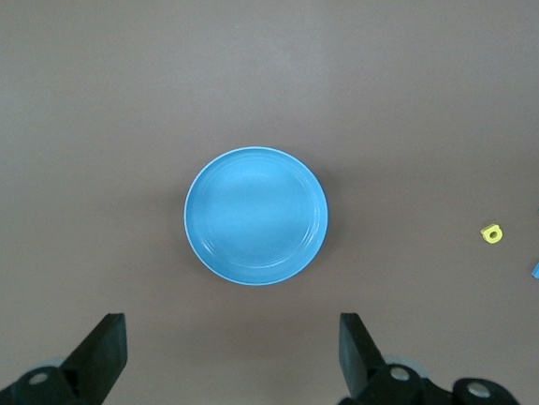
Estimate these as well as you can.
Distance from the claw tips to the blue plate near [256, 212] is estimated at 35.2 centimeters.
